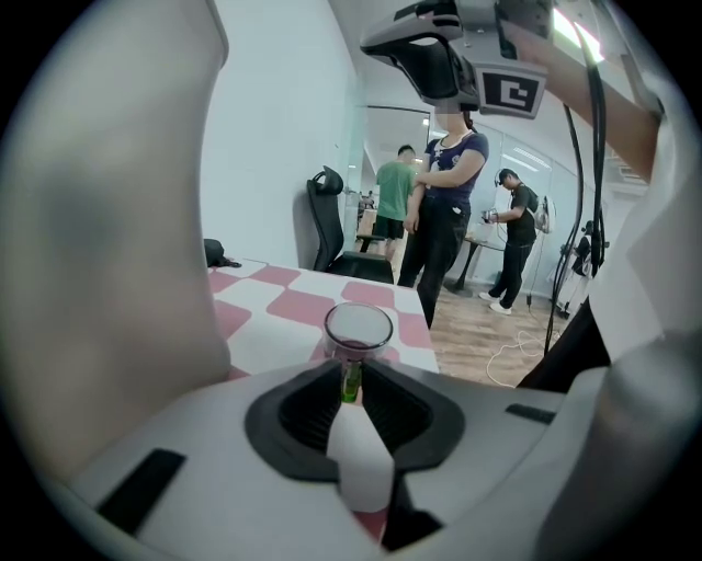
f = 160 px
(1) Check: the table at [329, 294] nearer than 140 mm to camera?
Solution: No
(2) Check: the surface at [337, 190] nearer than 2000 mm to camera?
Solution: Yes
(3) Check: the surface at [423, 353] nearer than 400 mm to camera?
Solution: Yes
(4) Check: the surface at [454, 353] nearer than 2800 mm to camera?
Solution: Yes
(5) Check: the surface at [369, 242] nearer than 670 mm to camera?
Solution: No
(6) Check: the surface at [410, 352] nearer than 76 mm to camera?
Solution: No
